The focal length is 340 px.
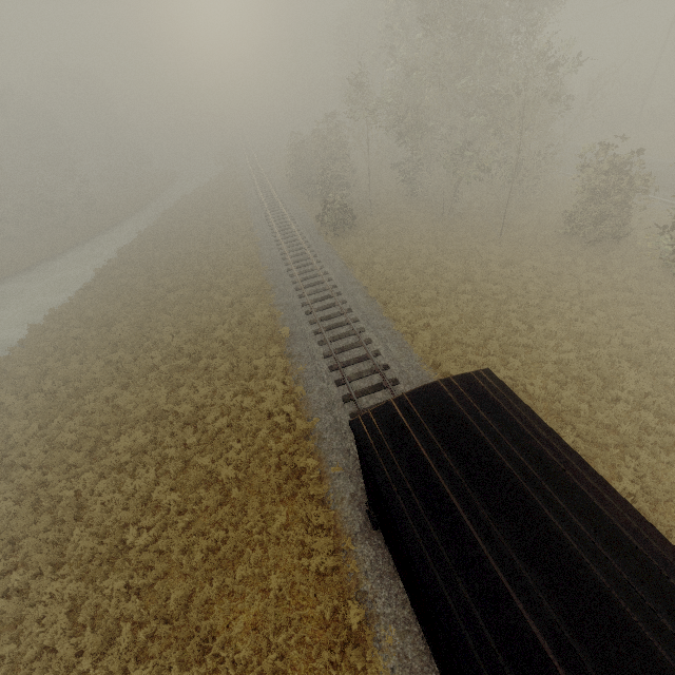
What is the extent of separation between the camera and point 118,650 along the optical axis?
9.16m

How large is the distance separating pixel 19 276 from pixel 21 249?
812cm

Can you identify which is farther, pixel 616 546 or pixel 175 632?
pixel 175 632

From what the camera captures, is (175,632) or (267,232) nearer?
(175,632)

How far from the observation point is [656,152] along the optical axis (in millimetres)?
31938

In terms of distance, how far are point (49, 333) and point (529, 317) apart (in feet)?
96.8

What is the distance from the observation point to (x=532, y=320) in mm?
16344

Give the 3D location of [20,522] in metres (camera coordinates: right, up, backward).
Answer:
(-11.32, -6.61, -12.05)

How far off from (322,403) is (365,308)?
6917mm

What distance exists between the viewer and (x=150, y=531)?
11.1 meters

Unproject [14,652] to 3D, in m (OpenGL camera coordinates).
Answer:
(-9.12, -8.88, -9.52)

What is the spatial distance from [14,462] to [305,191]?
3191cm

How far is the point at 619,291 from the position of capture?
56.5ft

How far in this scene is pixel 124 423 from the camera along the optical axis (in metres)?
15.8

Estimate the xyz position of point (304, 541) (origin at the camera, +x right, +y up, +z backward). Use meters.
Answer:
(-1.05, -6.46, -10.68)

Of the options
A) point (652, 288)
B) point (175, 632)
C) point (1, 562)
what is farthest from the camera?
point (652, 288)

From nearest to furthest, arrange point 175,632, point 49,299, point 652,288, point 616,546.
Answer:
point 616,546 → point 175,632 → point 652,288 → point 49,299

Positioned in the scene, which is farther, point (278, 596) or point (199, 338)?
point (199, 338)

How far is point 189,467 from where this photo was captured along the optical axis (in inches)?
529

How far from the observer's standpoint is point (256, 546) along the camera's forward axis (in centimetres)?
1072

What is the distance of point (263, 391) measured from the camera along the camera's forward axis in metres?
15.3

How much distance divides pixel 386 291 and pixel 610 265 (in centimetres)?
1221

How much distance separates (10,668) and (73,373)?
1301 cm
